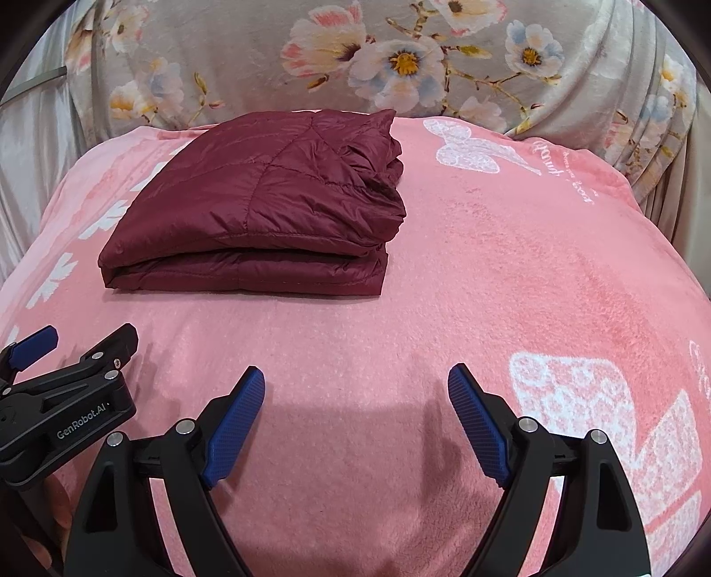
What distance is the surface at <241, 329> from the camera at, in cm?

Looks like 15.7 cm.

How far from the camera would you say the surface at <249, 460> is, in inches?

Estimated at 4.1 in.

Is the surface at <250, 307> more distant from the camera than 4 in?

Yep.

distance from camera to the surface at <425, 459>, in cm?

About 10.6 cm from the camera.

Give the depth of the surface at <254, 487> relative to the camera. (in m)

Looks like 0.095 m.

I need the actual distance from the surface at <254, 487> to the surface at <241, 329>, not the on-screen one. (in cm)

roughly 9.3 cm

